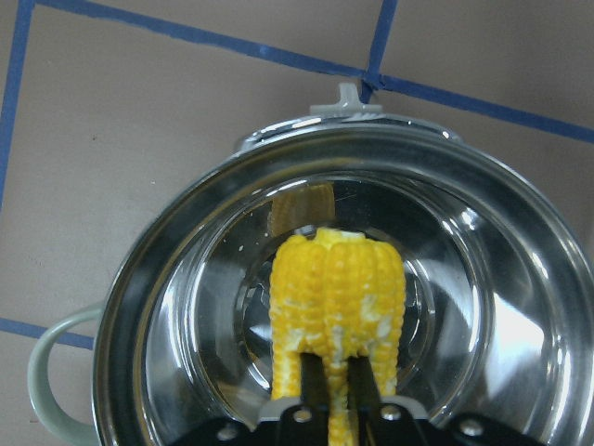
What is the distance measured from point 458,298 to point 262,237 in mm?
136

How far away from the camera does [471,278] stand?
0.900 feet

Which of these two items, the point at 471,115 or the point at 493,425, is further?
the point at 471,115

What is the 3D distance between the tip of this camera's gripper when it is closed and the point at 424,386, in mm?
160

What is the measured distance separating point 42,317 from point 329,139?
0.273 metres

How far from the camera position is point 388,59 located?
30.8 cm

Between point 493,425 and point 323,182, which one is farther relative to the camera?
point 323,182

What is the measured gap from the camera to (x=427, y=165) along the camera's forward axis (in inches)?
7.65

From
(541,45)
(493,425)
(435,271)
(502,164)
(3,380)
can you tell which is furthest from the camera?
(3,380)

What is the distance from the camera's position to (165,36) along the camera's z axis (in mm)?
301

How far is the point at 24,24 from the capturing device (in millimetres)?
298

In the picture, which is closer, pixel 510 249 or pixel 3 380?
pixel 510 249

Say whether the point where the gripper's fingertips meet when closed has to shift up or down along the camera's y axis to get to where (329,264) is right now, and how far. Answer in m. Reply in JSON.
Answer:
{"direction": "up", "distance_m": 0.044}

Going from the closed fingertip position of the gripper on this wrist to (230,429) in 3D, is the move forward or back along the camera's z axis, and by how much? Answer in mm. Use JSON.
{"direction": "back", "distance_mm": 56}

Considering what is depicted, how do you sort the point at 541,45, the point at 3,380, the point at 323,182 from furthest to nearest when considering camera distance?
the point at 3,380 → the point at 541,45 → the point at 323,182

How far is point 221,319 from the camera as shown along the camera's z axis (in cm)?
28.0

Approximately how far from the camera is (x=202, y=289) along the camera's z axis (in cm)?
27.2

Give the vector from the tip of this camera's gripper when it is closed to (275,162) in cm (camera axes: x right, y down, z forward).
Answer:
(-2.3, -8.5, 2.6)

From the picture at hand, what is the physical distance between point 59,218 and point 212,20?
180mm

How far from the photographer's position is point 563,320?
0.207 meters

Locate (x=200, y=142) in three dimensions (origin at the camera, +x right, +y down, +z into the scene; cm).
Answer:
(-7.1, -5.9, 31.2)

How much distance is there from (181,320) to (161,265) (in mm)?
81

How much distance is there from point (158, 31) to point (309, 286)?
24.3 centimetres

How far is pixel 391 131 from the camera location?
0.601 feet

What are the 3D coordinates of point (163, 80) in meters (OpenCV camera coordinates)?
(-0.096, -0.102, 0.305)

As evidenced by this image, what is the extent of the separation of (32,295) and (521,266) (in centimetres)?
33.2

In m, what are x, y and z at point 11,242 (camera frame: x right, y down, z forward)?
(-0.213, 0.013, 0.317)
